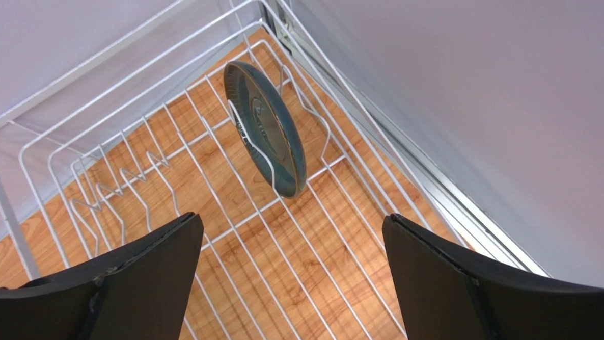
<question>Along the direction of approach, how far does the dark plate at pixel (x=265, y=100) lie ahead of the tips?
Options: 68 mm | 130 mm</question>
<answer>130 mm</answer>
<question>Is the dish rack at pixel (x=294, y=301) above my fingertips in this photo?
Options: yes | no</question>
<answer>no</answer>
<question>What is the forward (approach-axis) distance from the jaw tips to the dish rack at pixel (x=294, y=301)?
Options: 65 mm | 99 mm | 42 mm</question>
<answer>42 mm</answer>
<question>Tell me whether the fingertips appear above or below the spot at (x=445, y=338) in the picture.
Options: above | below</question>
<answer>above</answer>
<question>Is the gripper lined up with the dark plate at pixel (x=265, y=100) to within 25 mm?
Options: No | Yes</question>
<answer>No</answer>
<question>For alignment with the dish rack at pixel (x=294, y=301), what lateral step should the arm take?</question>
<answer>Right 4 mm.</answer>
